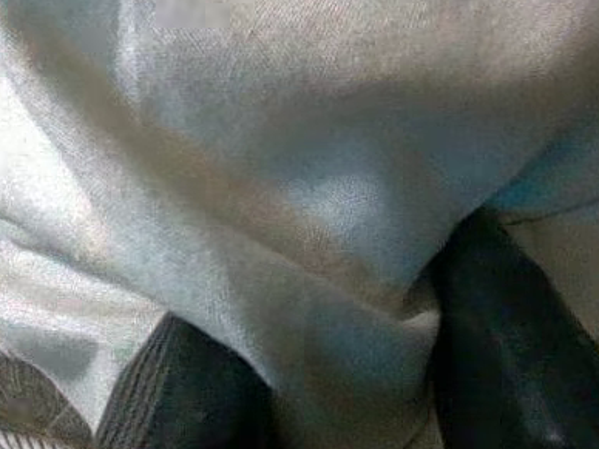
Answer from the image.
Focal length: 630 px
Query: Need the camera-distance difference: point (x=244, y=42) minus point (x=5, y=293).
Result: -4.6 centimeters
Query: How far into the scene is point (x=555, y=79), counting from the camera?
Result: 6.7 centimeters
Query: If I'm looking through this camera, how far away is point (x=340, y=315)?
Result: 6.8 centimeters
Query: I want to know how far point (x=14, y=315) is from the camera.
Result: 10.8 centimeters
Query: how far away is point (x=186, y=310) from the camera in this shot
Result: 6.6 centimeters
